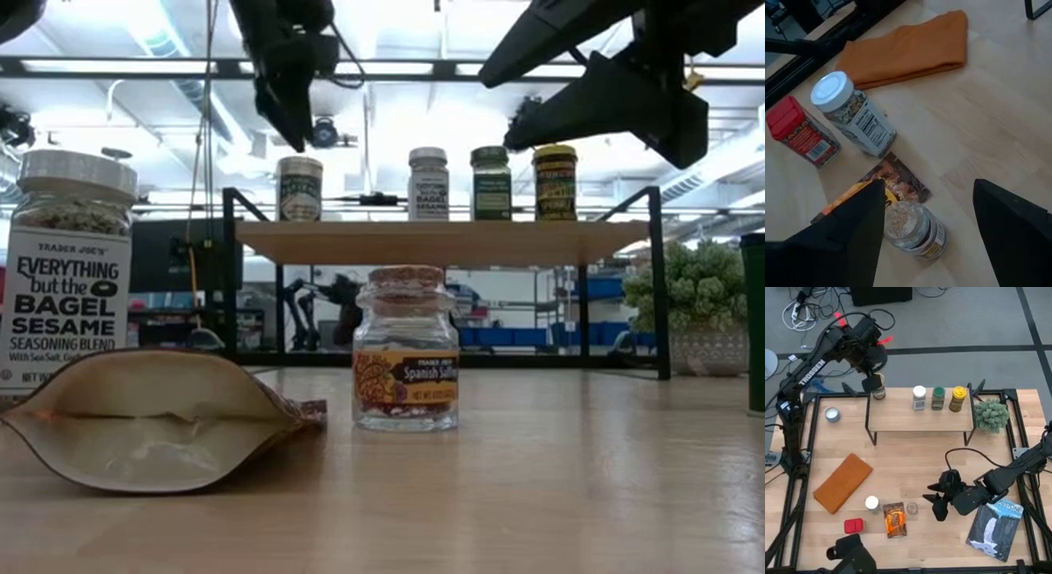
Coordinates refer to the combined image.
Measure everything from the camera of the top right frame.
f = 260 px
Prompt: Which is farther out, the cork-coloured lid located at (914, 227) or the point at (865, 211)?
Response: the cork-coloured lid located at (914, 227)

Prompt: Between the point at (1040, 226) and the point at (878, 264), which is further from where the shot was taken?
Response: the point at (878, 264)

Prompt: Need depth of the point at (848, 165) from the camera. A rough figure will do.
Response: 0.34 metres

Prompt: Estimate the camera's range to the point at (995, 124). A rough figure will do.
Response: 0.28 metres

